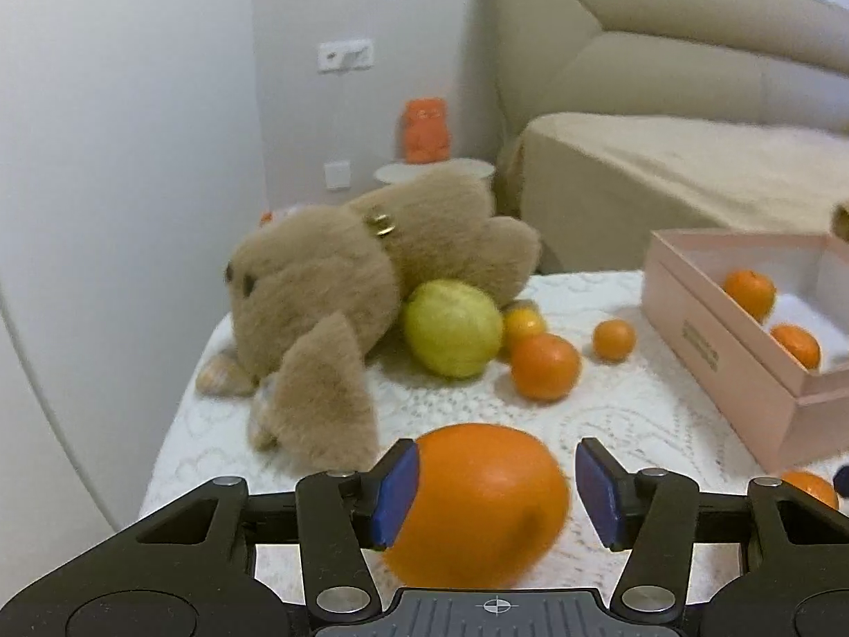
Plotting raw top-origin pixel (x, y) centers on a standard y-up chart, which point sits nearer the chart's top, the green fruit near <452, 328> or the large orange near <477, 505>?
the large orange
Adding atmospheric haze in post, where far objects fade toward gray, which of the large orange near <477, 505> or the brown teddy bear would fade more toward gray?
the brown teddy bear
